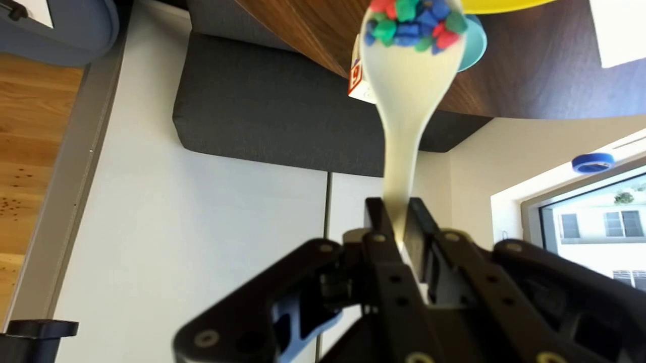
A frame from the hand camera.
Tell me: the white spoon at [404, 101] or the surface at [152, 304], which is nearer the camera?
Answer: The white spoon at [404, 101]
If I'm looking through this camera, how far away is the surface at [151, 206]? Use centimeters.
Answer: 152.1 centimeters
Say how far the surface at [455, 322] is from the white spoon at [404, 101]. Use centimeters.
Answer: 9.3 centimeters
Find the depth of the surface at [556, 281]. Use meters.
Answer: 0.105 meters
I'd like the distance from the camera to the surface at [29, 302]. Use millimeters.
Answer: 1367 millimeters
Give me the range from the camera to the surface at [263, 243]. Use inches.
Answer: 60.6 inches
